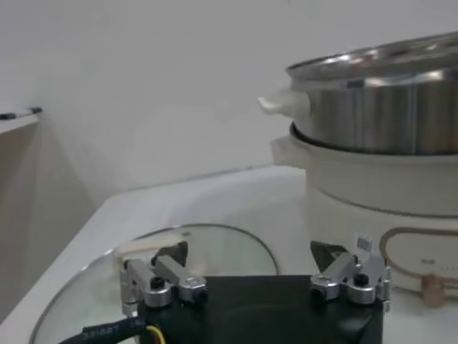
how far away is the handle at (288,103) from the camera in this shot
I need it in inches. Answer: Roughly 12.2 inches.
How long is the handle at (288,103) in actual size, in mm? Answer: Roughly 54 millimeters.
